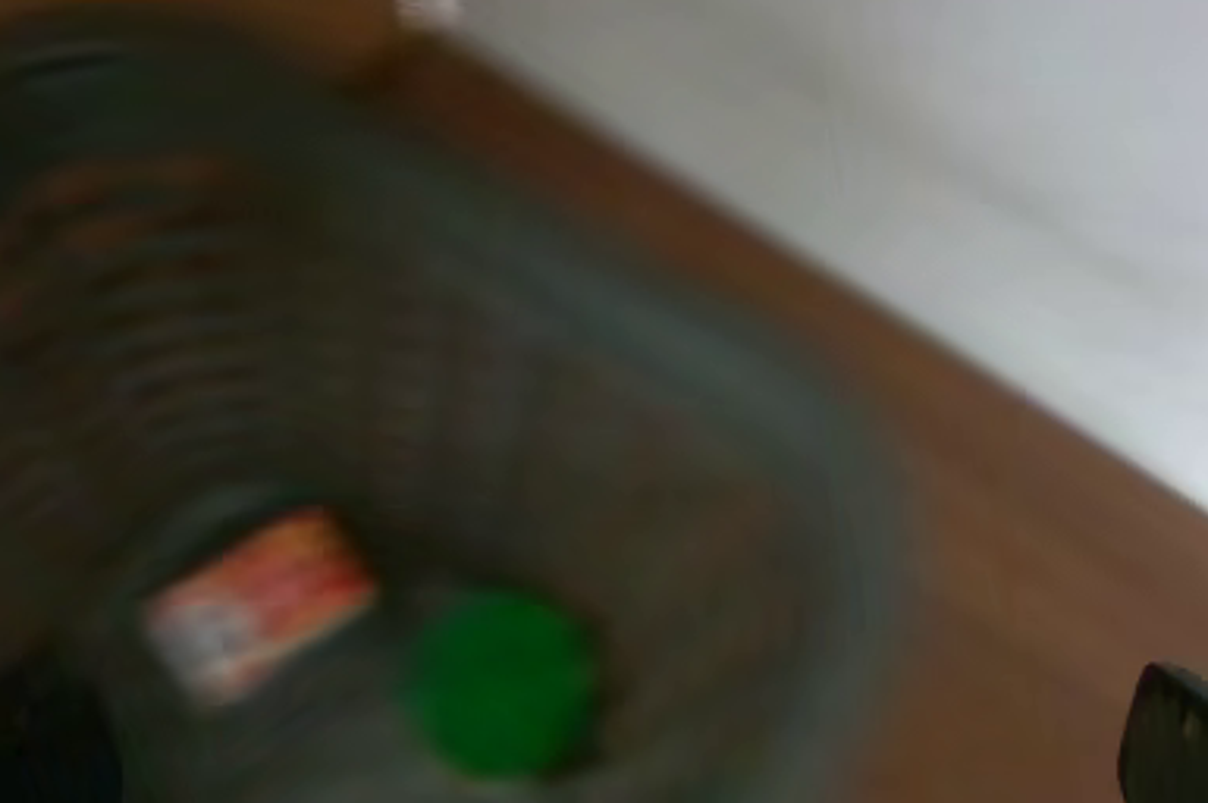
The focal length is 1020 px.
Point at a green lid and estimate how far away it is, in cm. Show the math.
Position in the image: (503, 669)
Endpoints: (406, 685), (594, 685)
Size in pixels = 594 − 406 = 188 px
Physical size ≈ 7.2 cm
Depth = focal length × physical size ÷ size in pixels = 1020 × 7.2 ÷ 188 = 39.1 cm
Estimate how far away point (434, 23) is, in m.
0.73
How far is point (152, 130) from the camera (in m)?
0.32
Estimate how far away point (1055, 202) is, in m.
0.54
